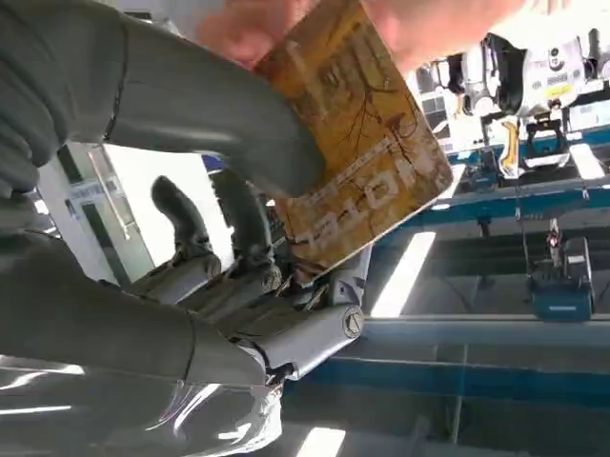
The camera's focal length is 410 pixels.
Q1. How far does the point at (518, 133) lie from the point of view of this shot?
A) 1.9 metres
B) 1.0 metres
A1. A

Q2. Which of the two, the point at (541, 146) or the point at (599, 193), is further from the camera?
A) the point at (599, 193)
B) the point at (541, 146)
A2. A

Q3. The point at (517, 143) is how far from the camera?
A) 1.9 metres
B) 5.7 metres
C) 3.3 metres
A3. A

Q4. What's the range from the camera to the point at (535, 200)?
A) 11.3 metres
B) 3.8 metres
C) 6.5 metres
A4. B

Q5. how far is the point at (517, 143) from the point at (607, 61) in real life
A) 0.5 metres
B) 0.8 metres
A5. A

